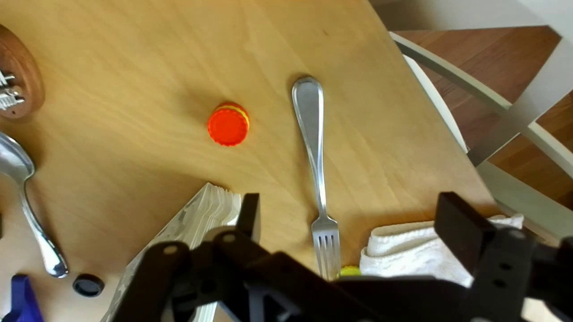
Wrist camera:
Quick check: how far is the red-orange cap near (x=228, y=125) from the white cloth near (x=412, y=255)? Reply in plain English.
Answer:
The red-orange cap and the white cloth are 21.3 cm apart.
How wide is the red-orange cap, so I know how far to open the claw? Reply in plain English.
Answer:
For the red-orange cap, the width is 3.3 cm.
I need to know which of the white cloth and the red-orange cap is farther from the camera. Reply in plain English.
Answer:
From the camera's viewpoint, the farther of the white cloth and the red-orange cap is the white cloth.
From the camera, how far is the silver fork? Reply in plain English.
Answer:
From the viewpoint of this photo, the silver fork is 27.3 cm away.
